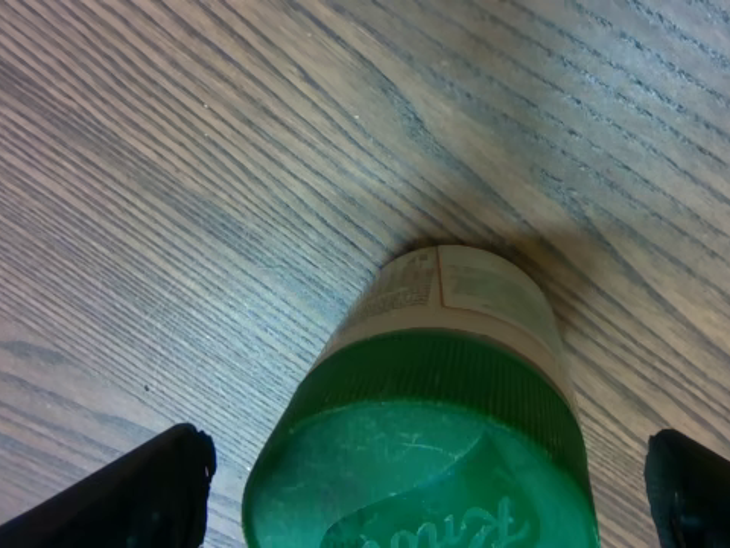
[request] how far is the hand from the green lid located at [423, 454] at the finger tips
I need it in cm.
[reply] 2.0
